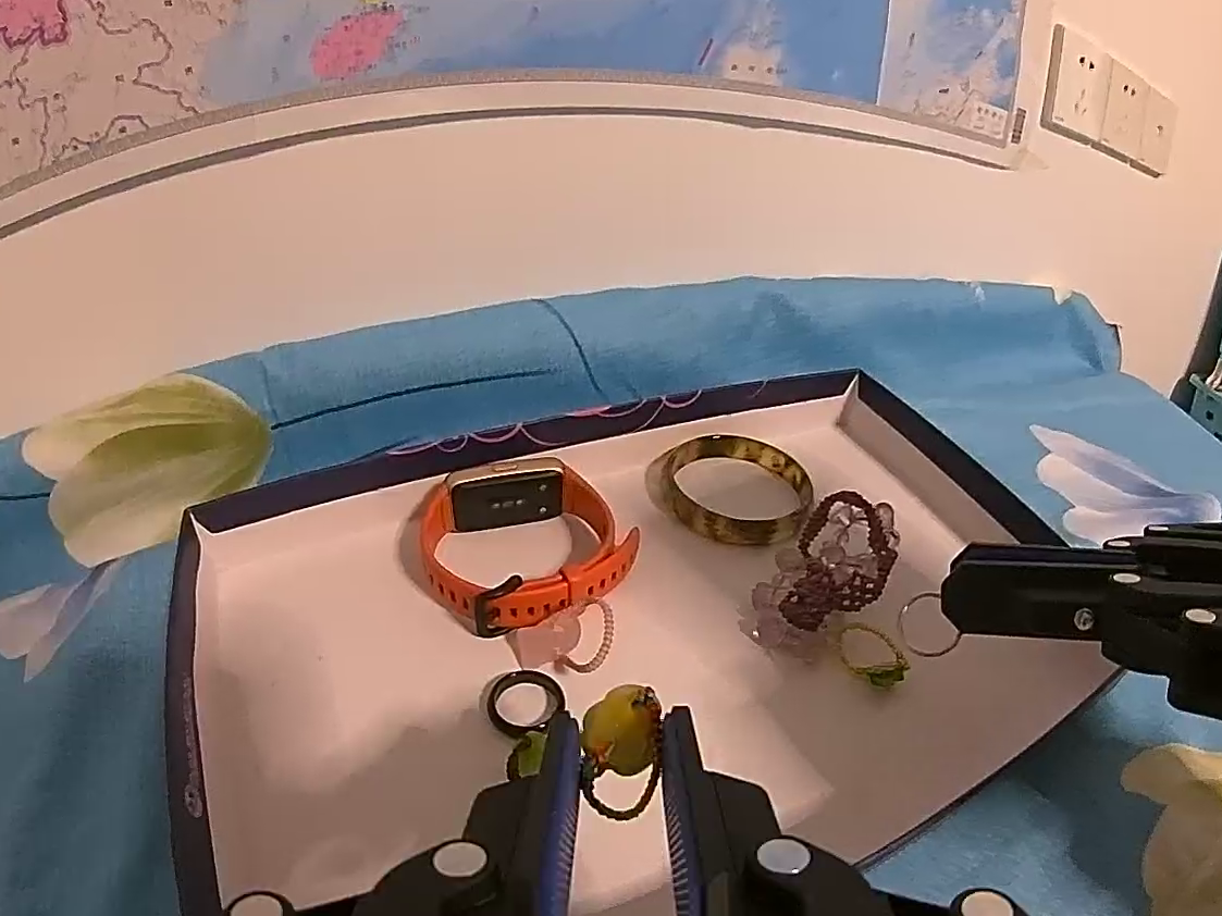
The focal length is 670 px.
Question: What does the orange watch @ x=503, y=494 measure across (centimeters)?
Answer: roughly 6.6 centimeters

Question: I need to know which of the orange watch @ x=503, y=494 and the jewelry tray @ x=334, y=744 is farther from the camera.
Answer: the orange watch

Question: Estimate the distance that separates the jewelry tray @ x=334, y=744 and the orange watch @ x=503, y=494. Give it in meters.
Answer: roughly 0.104 meters

